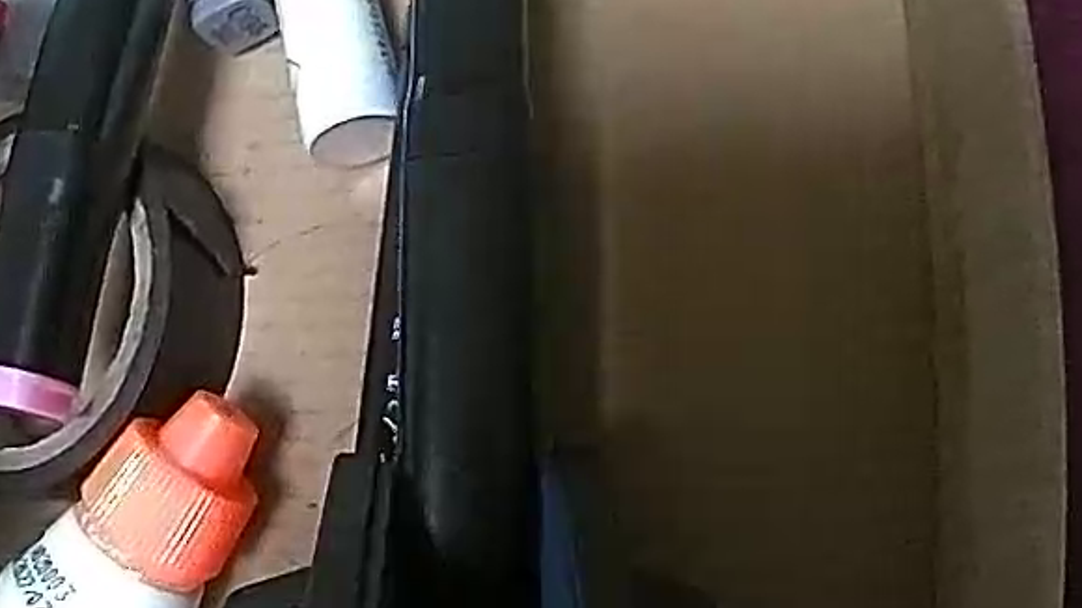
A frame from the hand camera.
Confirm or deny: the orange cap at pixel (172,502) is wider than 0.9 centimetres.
yep

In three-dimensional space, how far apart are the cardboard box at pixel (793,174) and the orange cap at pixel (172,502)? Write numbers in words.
nine centimetres

